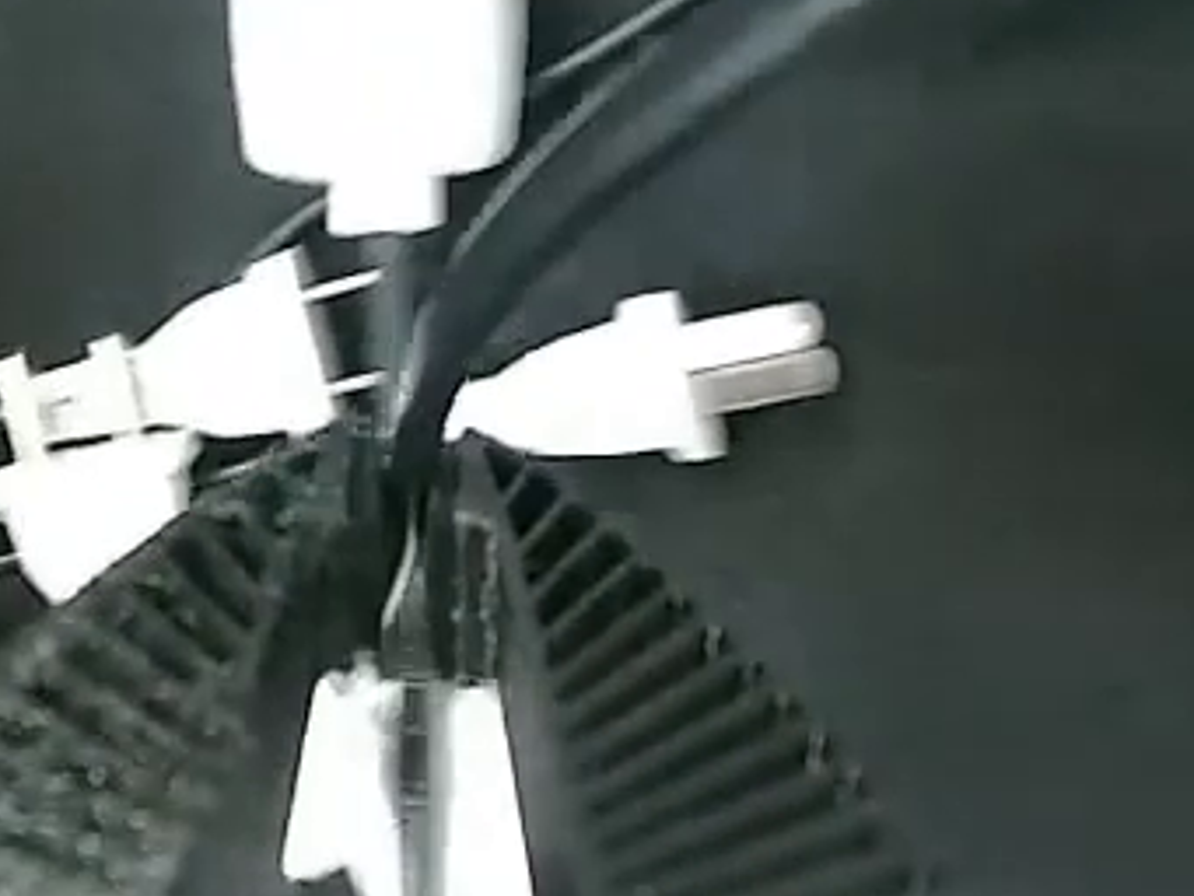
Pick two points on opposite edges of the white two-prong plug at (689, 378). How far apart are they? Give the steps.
True size ≈ 4.1 cm
Edges: (501, 369), (833, 385)
Apparent size = √((833 - 501)² + (385 - 369)²) = 332 px
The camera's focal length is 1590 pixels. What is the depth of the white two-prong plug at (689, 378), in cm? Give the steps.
Depth = focal length × true size / apparent size = 1590 × 4.1 / 332 = 19.6 cm
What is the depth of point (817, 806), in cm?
9.2
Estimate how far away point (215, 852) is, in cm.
9.1
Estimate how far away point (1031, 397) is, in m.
0.193
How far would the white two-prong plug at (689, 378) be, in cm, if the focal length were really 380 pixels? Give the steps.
Depth = focal length × true size / apparent size = 380 × 4.1 / 332 = 4.7 cm
